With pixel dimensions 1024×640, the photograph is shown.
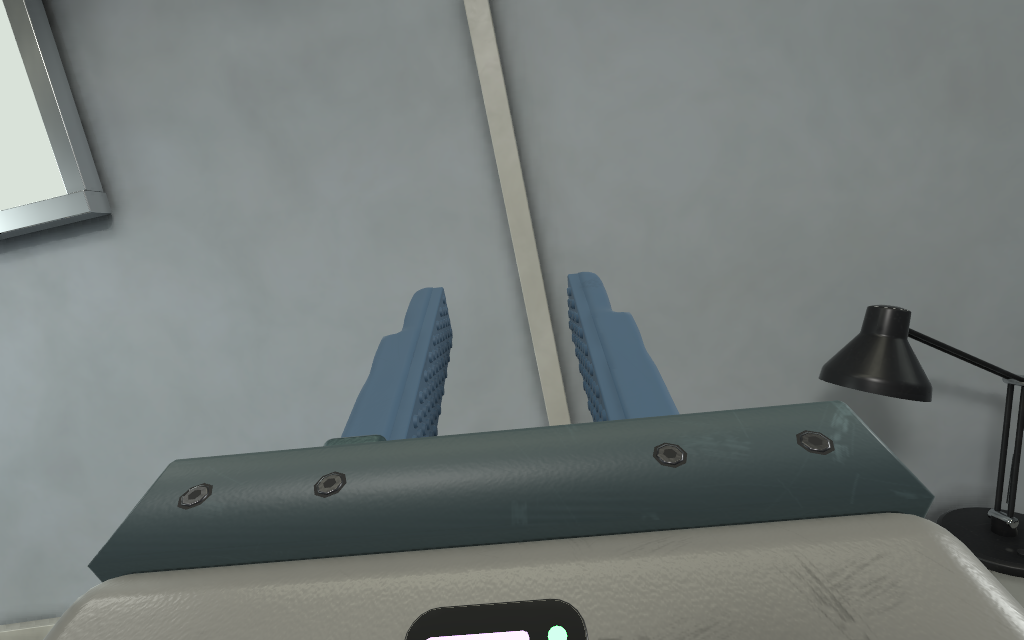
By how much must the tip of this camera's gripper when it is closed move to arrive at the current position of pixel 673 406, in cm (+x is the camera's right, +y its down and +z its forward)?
(3.4, 2.2, -6.7)

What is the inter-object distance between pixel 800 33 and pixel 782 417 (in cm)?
95.2

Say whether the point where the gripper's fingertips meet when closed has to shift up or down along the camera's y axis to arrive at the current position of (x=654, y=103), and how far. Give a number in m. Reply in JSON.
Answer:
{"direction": "up", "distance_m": 0.362}

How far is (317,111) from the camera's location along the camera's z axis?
0.852 metres

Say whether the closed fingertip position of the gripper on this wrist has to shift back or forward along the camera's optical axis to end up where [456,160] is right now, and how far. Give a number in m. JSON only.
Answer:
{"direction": "forward", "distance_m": 0.684}

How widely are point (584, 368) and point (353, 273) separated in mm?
834

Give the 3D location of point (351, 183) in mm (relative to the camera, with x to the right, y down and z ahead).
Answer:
(-292, -248, 868)

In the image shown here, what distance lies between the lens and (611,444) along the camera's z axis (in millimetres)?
72

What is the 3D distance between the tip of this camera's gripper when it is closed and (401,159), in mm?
772

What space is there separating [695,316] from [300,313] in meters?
0.740

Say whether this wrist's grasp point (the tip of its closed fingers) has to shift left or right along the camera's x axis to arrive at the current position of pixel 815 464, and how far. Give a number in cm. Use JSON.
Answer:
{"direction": "right", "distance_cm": 4.3}

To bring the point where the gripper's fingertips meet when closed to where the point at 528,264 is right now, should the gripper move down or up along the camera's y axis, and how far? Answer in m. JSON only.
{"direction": "up", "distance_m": 0.093}

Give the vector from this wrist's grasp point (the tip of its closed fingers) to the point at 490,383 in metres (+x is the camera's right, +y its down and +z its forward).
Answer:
(-0.040, 0.126, 0.747)

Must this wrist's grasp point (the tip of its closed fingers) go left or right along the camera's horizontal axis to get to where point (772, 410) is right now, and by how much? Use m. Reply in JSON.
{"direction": "right", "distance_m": 0.042}

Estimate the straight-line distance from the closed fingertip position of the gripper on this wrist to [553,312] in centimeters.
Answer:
72.0

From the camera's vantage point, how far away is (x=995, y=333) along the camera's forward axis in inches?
32.63

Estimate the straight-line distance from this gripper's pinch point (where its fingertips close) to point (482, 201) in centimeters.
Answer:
72.5

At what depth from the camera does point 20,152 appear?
901 millimetres

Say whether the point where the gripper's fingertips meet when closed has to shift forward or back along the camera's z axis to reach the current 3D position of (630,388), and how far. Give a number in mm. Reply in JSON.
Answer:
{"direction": "back", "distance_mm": 62}

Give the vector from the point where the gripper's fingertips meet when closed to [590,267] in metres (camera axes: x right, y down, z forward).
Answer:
(0.143, -0.090, 0.698)
